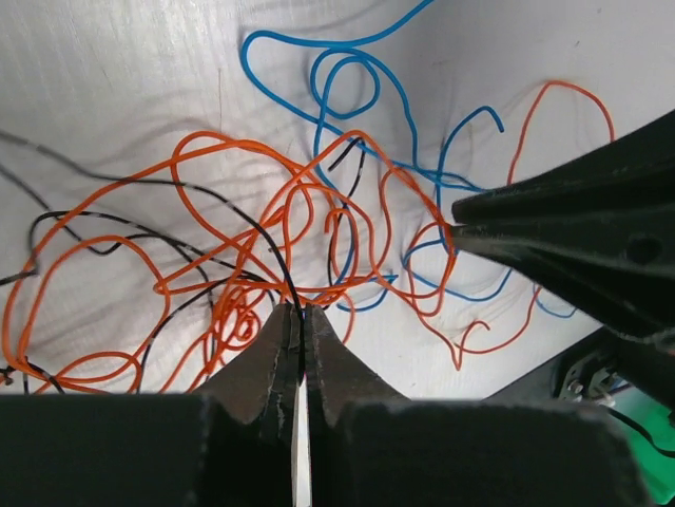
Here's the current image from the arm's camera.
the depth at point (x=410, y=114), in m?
0.192 m
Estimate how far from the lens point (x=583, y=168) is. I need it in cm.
14.6 cm
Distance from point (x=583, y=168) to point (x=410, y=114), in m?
0.072 m
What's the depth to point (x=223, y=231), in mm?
171 mm
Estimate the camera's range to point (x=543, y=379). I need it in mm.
412 mm
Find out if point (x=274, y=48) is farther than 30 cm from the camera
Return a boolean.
false
